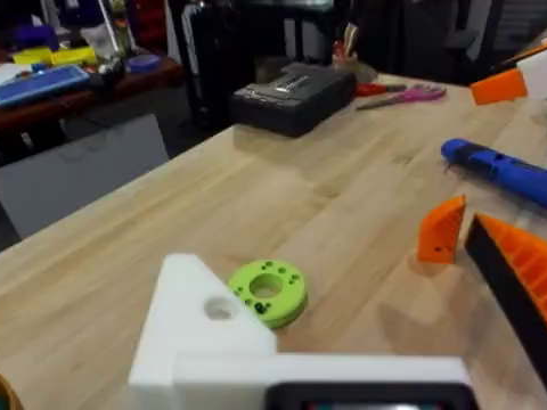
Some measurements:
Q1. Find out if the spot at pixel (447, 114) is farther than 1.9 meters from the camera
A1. no

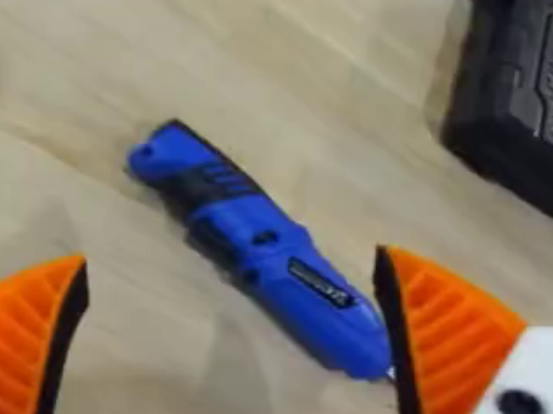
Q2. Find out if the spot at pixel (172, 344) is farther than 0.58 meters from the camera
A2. no

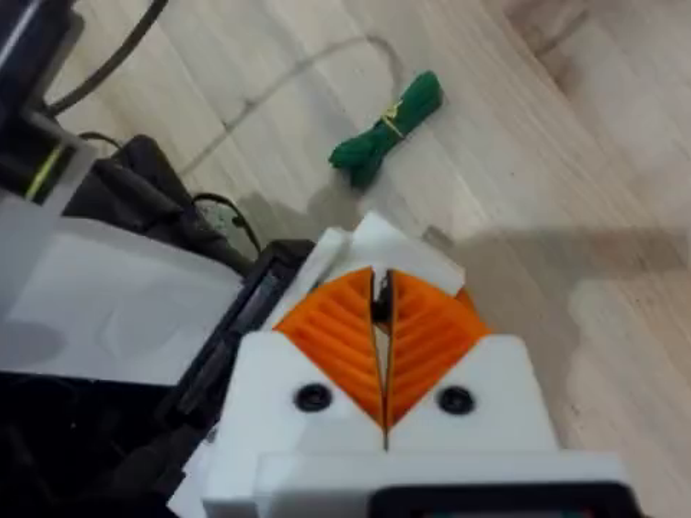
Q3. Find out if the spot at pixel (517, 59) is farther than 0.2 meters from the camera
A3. yes

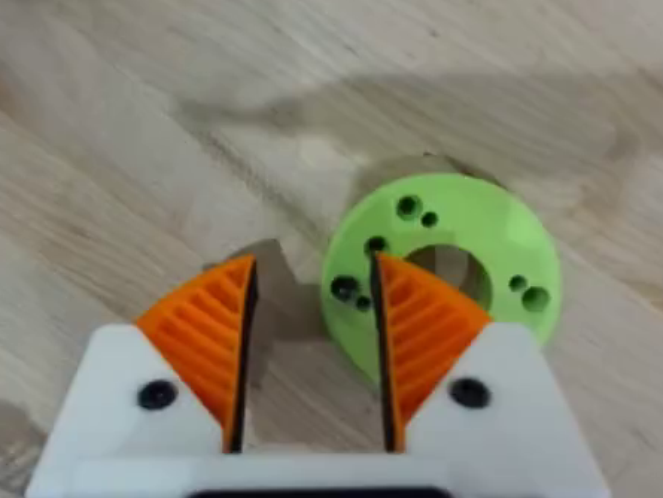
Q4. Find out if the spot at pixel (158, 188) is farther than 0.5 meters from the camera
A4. no

